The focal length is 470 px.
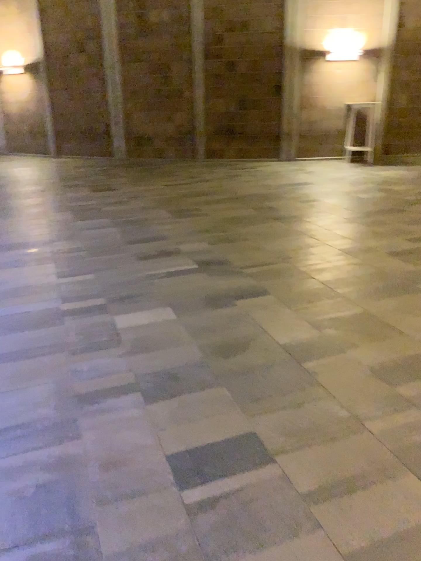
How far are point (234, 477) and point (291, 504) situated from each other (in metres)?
0.23

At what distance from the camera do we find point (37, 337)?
2828mm

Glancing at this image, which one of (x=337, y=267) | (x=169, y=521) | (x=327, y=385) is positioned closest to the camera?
(x=169, y=521)

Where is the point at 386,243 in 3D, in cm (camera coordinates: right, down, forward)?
(171, -30, 452)

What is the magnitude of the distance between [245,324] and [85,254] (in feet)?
6.51

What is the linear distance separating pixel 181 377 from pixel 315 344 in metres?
0.83

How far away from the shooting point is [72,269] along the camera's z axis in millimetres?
3936

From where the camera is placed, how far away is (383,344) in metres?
2.71

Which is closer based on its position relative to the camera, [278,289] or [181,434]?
[181,434]

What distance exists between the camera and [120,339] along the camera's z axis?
2.80 meters

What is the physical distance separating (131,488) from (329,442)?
32.2 inches

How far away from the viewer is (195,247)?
4.46 metres

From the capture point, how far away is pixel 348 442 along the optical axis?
1937 mm

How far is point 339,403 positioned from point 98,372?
1.23m

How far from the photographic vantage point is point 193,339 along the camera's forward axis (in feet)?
9.16

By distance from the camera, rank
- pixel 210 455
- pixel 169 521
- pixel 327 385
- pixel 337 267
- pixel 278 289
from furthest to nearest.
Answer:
pixel 337 267, pixel 278 289, pixel 327 385, pixel 210 455, pixel 169 521

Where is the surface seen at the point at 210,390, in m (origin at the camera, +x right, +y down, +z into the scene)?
(0.00, 0.57, 2.30)

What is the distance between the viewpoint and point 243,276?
375cm

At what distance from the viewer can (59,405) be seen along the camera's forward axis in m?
2.20

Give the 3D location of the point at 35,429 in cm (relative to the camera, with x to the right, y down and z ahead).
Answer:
(-77, 68, 205)

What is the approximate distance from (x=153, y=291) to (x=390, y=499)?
222 centimetres

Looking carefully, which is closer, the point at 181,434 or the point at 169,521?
the point at 169,521
